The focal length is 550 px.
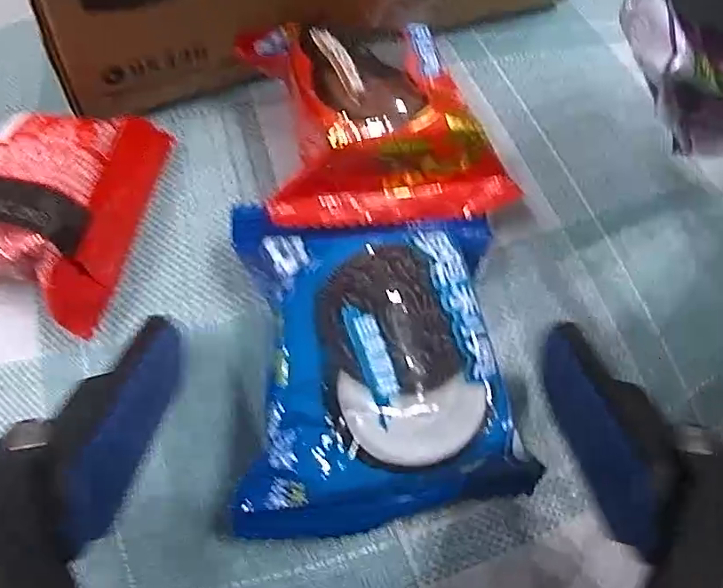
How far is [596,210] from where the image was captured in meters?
0.179

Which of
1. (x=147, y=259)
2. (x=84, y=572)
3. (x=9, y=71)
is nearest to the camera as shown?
(x=84, y=572)

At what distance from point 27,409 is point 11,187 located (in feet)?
0.208

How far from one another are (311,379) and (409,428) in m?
0.024

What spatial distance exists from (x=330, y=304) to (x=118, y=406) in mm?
56

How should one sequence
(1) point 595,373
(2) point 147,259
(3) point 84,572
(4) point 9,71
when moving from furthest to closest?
(4) point 9,71
(2) point 147,259
(3) point 84,572
(1) point 595,373

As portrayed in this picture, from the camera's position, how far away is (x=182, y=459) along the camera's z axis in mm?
136

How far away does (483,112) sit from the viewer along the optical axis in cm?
19.5

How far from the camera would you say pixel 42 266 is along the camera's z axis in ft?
0.414

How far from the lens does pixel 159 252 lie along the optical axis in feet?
0.521

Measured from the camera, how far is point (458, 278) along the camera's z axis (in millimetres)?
132

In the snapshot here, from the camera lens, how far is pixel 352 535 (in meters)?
0.131

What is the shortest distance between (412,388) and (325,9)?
139mm

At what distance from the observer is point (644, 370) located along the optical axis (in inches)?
6.10

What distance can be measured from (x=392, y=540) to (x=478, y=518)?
23 millimetres

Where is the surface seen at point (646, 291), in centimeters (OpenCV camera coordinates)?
(9.6, 0.3, 16.8)

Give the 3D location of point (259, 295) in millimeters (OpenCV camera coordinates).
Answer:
(-29, 1, 157)

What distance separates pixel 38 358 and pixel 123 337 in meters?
0.028

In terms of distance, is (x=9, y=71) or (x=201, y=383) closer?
(x=201, y=383)

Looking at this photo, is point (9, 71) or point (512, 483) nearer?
point (512, 483)

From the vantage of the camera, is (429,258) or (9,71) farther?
(9,71)

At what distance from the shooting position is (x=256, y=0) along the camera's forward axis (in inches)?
6.35

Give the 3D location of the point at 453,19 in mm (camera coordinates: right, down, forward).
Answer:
(41, -117, 213)
